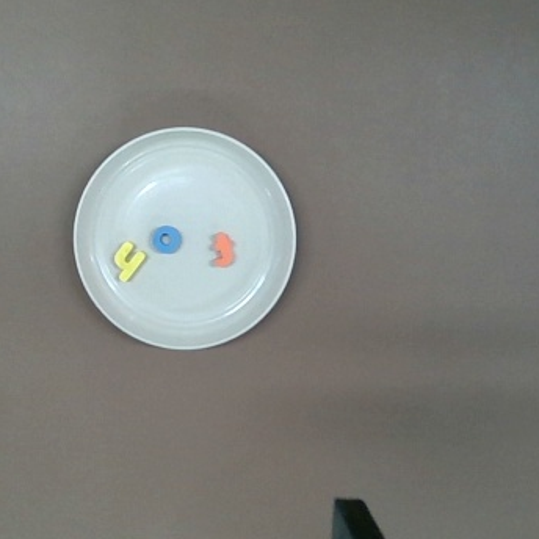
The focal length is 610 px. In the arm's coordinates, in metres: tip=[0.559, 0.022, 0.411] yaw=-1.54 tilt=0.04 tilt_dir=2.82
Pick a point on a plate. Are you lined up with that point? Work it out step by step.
Plate: pixel (184, 224)
Where the gripper would land: (189, 289)
Error right in the image ~ -0.004 m
Error up in the image ~ 0.060 m
Image right, in the arm's axes = (cos(yaw), sin(yaw)) = (cos(-1.54), sin(-1.54)) = (0.031, -1.000)
Image up, in the arm's axes = (-sin(yaw), cos(yaw)) = (1.000, 0.031)
Move = error right * image right + error up * image up = -0.004 * (0.031, -1.000) + 0.060 * (1.000, 0.031) = (0.060, 0.006) m
New position = tip + move = (0.559, 0.022) + (0.060, 0.006) = (0.619, 0.028) m
Length of the move = sqrt(0.060**2 + 0.006**2) = 0.060 m
Lined up (within 0.02 m)? 0.060 >= 0.02, so no
